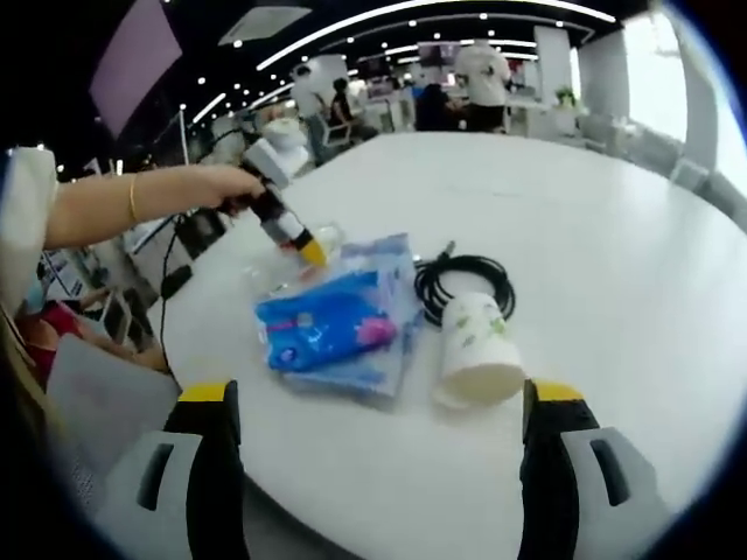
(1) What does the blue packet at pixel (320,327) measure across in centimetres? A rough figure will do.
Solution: 7 centimetres.
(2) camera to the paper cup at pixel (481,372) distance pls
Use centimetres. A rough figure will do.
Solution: 14 centimetres.
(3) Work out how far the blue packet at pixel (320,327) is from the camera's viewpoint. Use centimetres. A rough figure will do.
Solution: 23 centimetres.
